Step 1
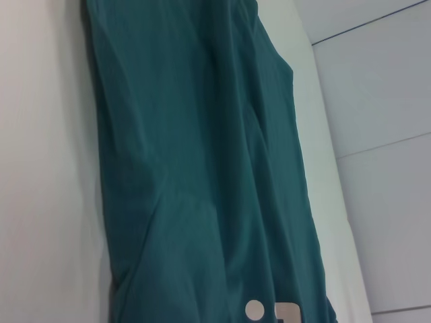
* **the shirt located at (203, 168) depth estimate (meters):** 0.300
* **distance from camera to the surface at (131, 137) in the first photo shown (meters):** 0.199
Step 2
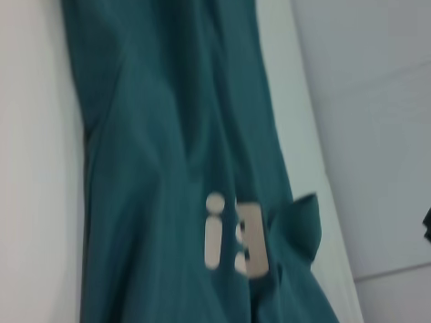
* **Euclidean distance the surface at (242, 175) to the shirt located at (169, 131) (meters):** 0.113
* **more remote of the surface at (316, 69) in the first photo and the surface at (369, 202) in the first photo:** surface at (316, 69) in the first photo
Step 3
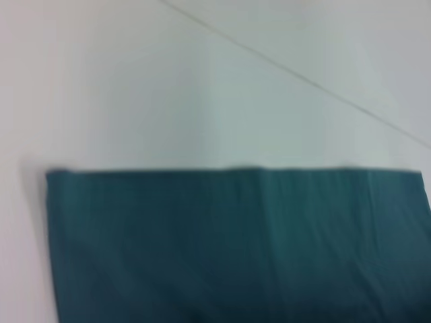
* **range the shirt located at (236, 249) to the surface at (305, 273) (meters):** 0.077
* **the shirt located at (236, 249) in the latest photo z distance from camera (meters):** 0.315
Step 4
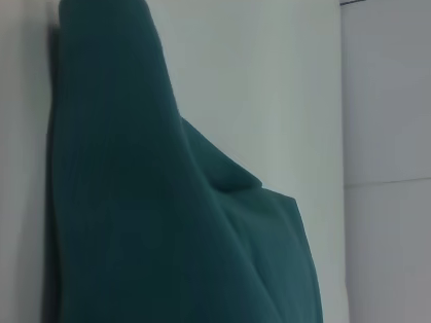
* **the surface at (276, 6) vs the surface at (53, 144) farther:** surface at (276, 6)
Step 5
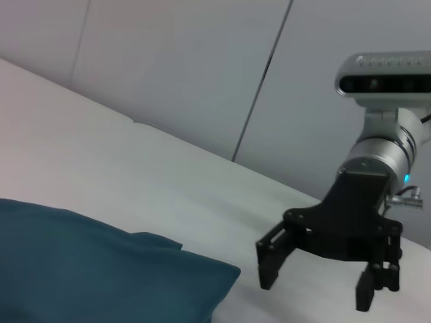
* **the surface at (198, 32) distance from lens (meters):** 0.957
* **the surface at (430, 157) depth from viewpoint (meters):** 0.859
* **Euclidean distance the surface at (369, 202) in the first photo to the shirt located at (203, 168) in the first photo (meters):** 0.799
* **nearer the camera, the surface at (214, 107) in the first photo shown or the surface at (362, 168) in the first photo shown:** surface at (214, 107) in the first photo shown
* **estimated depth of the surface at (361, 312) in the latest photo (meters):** 0.534
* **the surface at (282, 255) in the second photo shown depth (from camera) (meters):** 0.558
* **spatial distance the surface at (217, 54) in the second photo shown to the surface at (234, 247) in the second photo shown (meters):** 0.193
